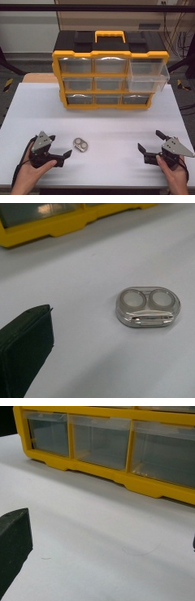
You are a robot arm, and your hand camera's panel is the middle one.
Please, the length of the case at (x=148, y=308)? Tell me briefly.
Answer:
6.5 centimeters, roughly.
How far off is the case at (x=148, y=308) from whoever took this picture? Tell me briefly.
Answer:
The camera is 17.0 centimeters from the case at (x=148, y=308).
